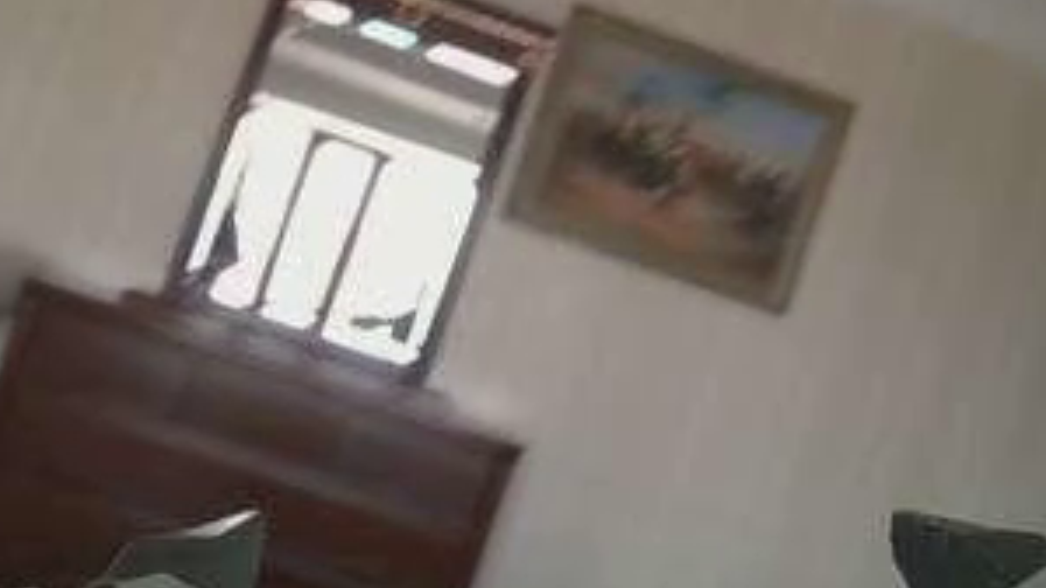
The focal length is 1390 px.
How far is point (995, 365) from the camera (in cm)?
360.2
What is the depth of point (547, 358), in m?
3.48
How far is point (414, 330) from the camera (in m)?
3.42
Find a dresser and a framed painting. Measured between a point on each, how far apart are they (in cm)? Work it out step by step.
Dresser: pixel (239, 456), depth ≈ 294.6 cm
Framed painting: pixel (680, 155), depth ≈ 353.0 cm
Gap across the image ≈ 121.5 cm
Depth gap = 353.0 − 294.6 = 58.4 cm
Distance = √(gap across the image² + depth gap²) = √(121.5² + 58.4²) = 134.8 cm
